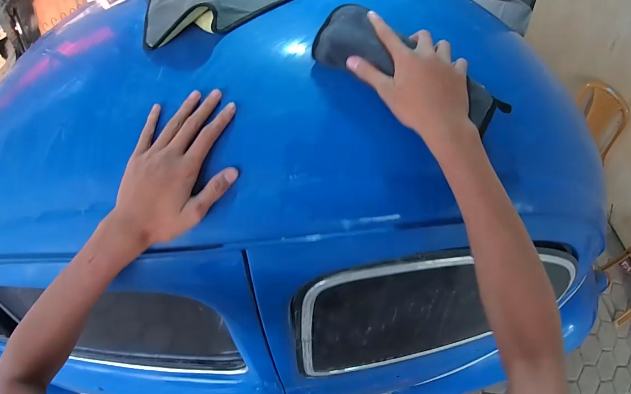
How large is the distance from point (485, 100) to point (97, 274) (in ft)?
1.495

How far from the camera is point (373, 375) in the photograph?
25.34 inches

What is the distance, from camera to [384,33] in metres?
0.349

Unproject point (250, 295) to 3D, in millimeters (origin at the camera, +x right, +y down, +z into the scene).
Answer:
(-75, 114, 376)

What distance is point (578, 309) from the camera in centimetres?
89.9

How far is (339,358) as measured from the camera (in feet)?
1.811

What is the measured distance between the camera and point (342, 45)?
0.356 m

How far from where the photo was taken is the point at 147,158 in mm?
308

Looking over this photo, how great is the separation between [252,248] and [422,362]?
1.762 feet

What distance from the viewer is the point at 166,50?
1.246 ft

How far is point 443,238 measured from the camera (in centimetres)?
39.1

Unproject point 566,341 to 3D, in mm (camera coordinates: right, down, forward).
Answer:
(936, 527, 916)

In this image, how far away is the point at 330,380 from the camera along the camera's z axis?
610 mm

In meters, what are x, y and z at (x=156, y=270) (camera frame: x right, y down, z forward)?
(-0.173, 0.080, 0.335)

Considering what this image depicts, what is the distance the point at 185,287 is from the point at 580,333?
1371 millimetres
